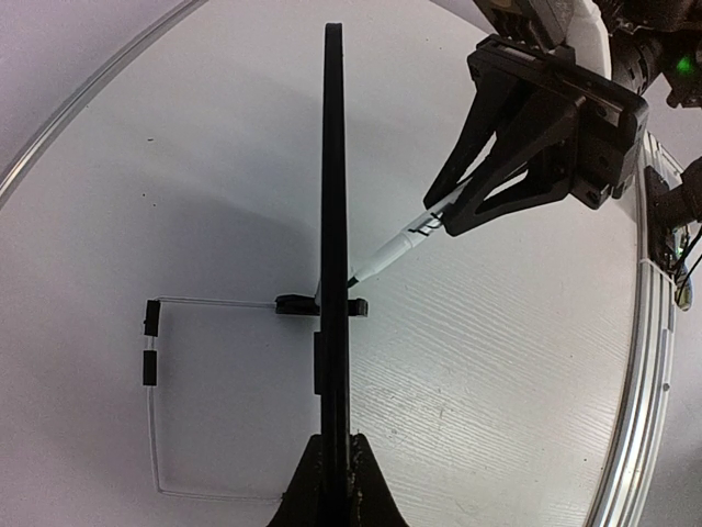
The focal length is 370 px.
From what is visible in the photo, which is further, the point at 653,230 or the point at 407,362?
the point at 653,230

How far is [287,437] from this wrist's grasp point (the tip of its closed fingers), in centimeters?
19.8

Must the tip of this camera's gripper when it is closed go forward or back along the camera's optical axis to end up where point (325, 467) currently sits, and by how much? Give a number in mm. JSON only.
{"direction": "back", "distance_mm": 23}

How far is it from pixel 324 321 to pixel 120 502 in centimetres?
28.3

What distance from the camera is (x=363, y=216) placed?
1.132 ft

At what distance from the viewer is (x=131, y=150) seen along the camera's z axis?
314 millimetres

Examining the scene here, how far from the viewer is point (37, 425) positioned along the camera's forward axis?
21.5 centimetres

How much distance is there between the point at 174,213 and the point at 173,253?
0.122 feet

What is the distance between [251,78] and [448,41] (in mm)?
306

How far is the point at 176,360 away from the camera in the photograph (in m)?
0.266

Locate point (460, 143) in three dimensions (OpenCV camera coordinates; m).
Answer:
(0.058, -0.055, 0.170)

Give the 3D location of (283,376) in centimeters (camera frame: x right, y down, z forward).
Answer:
(-4.6, 9.4, 28.2)

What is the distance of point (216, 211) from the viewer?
31.4 cm

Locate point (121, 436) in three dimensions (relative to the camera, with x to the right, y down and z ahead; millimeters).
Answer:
(-173, 141, 234)

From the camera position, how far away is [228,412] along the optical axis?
26.2 centimetres

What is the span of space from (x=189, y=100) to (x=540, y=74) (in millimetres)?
333

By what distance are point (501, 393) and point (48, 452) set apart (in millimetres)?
407

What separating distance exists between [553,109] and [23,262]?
1.334ft

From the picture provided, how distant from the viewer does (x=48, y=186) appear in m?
0.283

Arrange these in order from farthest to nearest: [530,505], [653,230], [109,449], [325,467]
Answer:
1. [653,230]
2. [530,505]
3. [109,449]
4. [325,467]

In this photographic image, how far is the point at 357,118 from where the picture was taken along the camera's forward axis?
1.263 ft

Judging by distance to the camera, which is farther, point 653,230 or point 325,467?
point 653,230

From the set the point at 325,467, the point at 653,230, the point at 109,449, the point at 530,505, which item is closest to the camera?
the point at 325,467

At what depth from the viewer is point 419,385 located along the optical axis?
0.303 metres

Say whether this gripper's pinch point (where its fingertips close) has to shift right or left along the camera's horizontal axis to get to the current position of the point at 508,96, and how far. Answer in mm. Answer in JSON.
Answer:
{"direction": "right", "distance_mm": 81}

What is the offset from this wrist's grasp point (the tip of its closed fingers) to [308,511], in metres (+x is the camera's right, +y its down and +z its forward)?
(-0.007, -0.004, -0.035)
